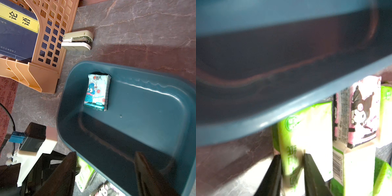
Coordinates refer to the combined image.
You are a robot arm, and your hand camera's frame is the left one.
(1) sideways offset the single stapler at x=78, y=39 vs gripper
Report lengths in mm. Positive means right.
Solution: -73
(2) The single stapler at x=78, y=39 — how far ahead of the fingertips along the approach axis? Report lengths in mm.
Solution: 275
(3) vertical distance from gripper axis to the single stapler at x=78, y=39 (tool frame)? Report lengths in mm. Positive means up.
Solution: +82
